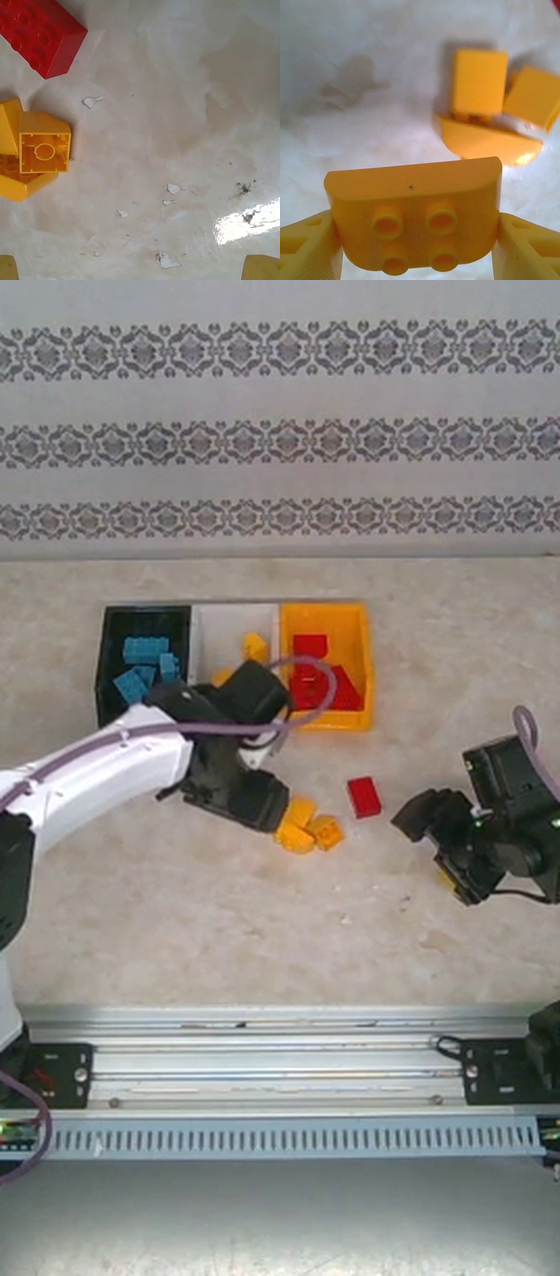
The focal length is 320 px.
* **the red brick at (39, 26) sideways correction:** 1.9 inches to the left
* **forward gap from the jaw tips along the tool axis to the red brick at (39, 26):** 4.4 inches
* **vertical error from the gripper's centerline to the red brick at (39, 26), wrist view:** 2.3 inches up
